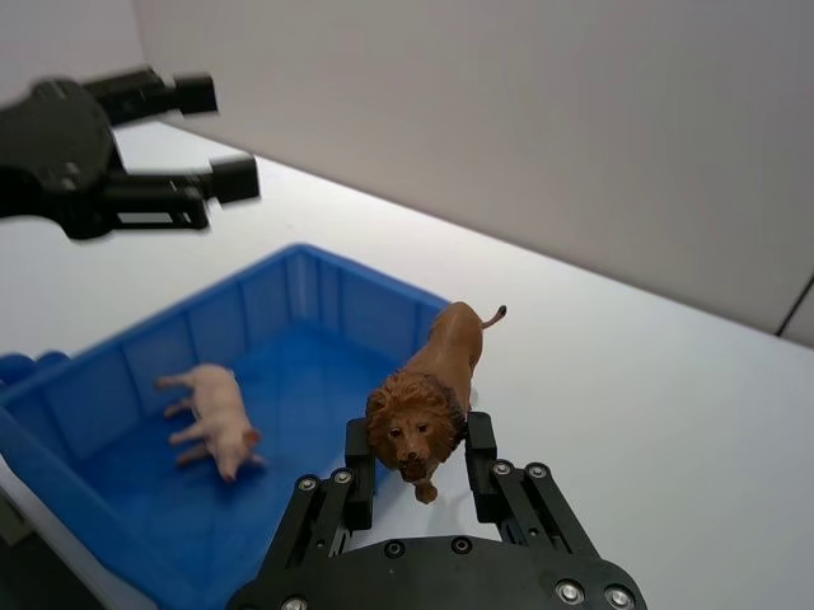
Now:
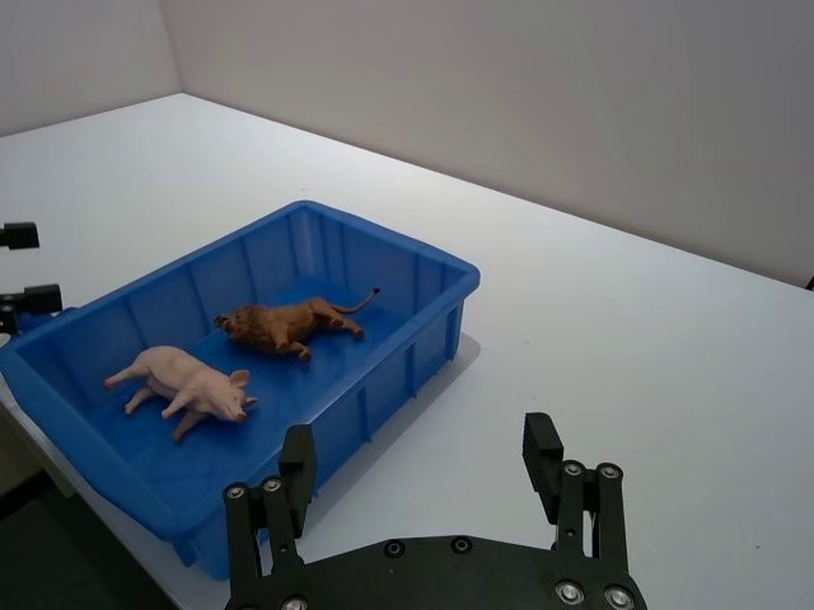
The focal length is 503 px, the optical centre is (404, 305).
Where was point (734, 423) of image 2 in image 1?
[728, 475]
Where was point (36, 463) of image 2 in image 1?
out of view
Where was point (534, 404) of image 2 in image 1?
[537, 457]
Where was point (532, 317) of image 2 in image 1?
[527, 365]
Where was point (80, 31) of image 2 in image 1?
[62, 60]
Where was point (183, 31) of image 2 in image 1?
[168, 64]
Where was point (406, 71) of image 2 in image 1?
[396, 116]
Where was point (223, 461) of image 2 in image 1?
[223, 522]
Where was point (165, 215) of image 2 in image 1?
[150, 252]
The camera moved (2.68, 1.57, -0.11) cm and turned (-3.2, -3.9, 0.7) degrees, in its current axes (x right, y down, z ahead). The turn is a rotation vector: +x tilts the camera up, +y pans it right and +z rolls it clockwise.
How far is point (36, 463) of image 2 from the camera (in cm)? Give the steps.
Same point in image 1: out of view, so can't triangulate
Depth by eye ~ 95.2 cm
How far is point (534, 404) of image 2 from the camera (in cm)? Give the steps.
Same point in image 1: (537, 457)
Lens distortion: small
With the camera's turn undone = (537, 457) rotated by (3.2, 3.9, -0.7) degrees = (574, 428)
Shift in x = 574 - 534 = 40 px
Pixels from centre = 574 - 404 = 170 px
Depth = (focal length * move right - pixels from centre * move ahead) / shift = (503 * 2.68 - 170 * (-0.11)) / 40 = (1348.04 - (-18.7)) / 40 = 1366.74 / 40 = 34.2 cm
